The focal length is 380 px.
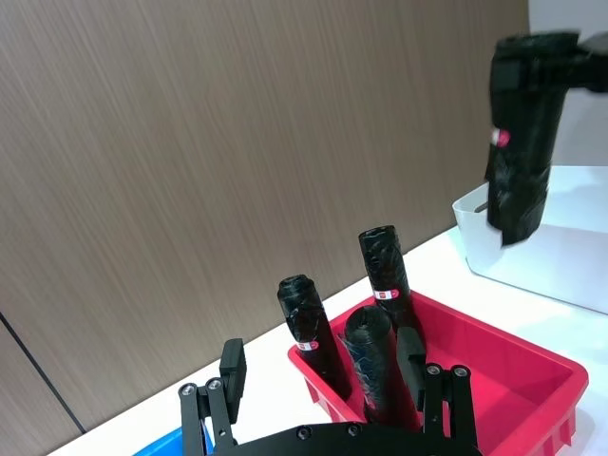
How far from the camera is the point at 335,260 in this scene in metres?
0.66

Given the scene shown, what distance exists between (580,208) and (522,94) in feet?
1.42

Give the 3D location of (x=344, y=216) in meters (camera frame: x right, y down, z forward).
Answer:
(0.067, -0.012, 0.652)

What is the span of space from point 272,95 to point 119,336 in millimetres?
410

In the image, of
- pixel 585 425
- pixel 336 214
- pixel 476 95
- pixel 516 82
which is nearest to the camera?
pixel 516 82

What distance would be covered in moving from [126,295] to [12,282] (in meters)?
0.13

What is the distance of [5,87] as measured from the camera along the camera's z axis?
41.8cm

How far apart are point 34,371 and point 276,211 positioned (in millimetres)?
391

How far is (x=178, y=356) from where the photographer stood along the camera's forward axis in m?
0.57

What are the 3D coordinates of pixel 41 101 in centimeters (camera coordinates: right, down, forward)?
(-31.0, -14.3, 43.5)

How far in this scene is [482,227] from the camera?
530 mm

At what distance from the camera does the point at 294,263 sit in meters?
0.63

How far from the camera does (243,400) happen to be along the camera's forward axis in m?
0.50

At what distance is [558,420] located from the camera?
276 mm

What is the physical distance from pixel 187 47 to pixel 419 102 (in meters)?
0.41

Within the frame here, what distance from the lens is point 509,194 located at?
0.30 m

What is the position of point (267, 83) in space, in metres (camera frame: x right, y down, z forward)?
(-0.056, -0.205, 0.548)

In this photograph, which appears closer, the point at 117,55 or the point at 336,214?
the point at 117,55

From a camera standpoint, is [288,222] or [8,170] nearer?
[8,170]

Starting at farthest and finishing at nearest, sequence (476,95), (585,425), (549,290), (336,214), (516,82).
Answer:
1. (476,95)
2. (336,214)
3. (549,290)
4. (585,425)
5. (516,82)

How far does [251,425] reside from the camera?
46.0 cm

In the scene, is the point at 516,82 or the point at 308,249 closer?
the point at 516,82

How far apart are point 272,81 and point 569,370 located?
1.613 ft
